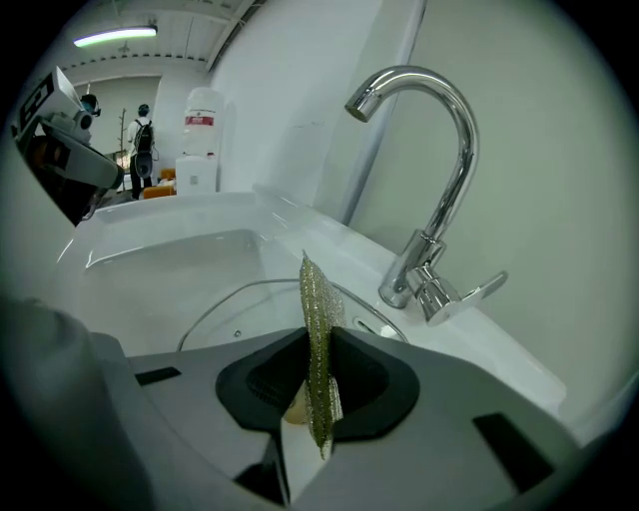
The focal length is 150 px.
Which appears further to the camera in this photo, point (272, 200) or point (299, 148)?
point (272, 200)

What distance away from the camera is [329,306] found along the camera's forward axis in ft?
0.369

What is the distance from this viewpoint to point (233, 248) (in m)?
0.288

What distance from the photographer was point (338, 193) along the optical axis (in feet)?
1.272

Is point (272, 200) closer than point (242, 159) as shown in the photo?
Yes

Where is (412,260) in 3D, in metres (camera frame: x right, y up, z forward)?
(0.116, -0.009, 0.174)

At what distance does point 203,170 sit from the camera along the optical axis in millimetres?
802

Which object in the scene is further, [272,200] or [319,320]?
[272,200]

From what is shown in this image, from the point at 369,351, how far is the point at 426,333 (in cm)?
16.9

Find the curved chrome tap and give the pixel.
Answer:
(460,181)

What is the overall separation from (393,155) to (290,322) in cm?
45.9

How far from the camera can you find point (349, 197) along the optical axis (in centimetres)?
42.6

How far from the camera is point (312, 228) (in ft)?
1.083

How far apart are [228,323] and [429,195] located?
0.501 meters

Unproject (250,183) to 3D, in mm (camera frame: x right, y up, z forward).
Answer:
(-295, 298, 569)

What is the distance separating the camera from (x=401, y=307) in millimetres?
199

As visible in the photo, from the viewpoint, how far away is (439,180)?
10.76 inches

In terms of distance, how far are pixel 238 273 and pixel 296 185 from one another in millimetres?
264
